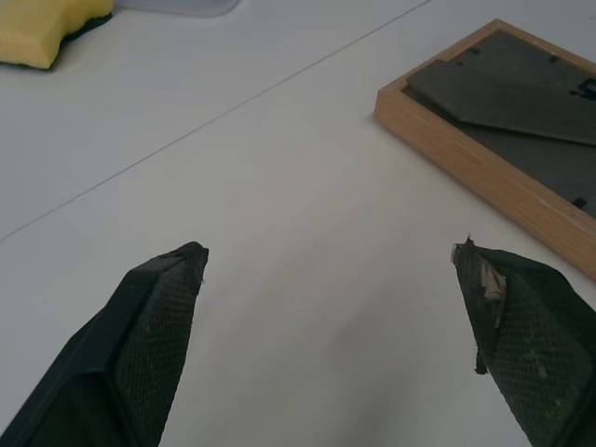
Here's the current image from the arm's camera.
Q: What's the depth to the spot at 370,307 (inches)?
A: about 7 in
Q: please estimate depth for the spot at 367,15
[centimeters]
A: about 31 cm
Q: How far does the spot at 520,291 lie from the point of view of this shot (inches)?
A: about 3 in
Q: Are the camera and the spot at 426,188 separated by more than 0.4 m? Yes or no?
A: no
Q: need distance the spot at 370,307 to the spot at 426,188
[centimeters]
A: about 9 cm
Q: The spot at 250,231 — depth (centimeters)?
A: about 20 cm
